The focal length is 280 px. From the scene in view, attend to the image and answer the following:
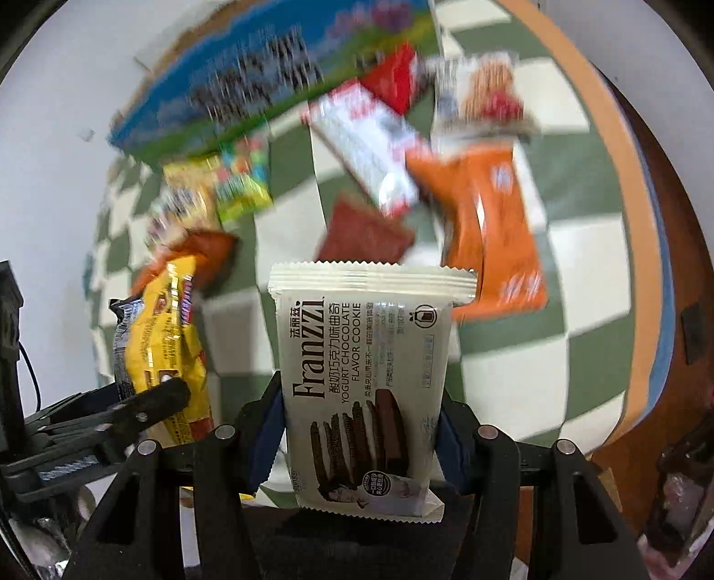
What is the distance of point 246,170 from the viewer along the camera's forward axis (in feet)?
0.737

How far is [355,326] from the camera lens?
83 millimetres

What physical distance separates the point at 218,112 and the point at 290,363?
23.9 centimetres

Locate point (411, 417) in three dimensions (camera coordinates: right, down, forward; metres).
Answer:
(0.017, 0.040, 0.081)

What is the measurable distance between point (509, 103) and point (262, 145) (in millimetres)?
210

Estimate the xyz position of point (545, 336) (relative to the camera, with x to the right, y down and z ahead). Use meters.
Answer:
(0.124, 0.029, 0.151)

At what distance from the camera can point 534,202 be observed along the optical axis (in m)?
0.156

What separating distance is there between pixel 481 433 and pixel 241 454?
0.227 feet

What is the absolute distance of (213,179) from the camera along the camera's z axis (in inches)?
9.29

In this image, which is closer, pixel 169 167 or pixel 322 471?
pixel 322 471

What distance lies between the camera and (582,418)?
13.6cm

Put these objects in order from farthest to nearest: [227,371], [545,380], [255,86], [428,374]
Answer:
[227,371] > [255,86] > [545,380] > [428,374]

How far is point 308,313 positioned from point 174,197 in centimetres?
27.7

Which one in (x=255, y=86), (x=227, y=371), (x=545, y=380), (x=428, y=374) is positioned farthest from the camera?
(x=227, y=371)

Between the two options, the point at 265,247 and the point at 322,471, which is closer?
the point at 322,471

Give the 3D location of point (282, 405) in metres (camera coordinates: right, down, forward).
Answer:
(-0.027, 0.041, 0.091)

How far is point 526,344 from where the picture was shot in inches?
6.12

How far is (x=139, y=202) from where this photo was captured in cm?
28.5

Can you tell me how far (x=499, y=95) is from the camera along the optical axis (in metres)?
0.143

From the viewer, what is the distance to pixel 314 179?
206mm

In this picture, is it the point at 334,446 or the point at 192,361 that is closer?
the point at 334,446

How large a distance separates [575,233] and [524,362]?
0.318 feet

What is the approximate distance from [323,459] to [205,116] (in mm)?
277
